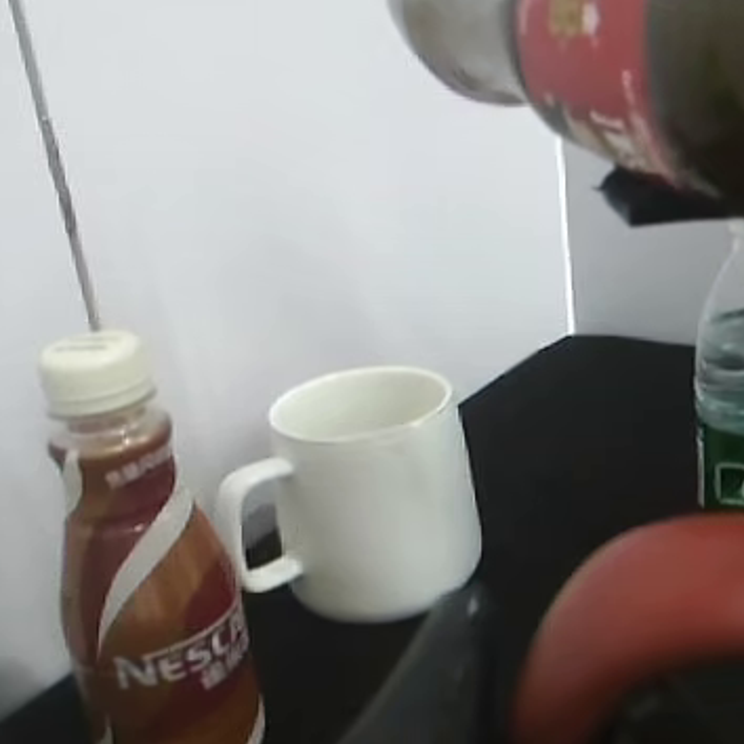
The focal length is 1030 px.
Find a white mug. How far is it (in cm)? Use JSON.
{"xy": [370, 471], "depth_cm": 42.6}
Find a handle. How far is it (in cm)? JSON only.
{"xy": [259, 581], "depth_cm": 43.7}
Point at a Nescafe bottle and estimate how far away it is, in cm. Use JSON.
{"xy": [152, 604], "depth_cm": 33.1}
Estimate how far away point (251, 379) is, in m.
0.506
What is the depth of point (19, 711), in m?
0.407
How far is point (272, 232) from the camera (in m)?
0.508
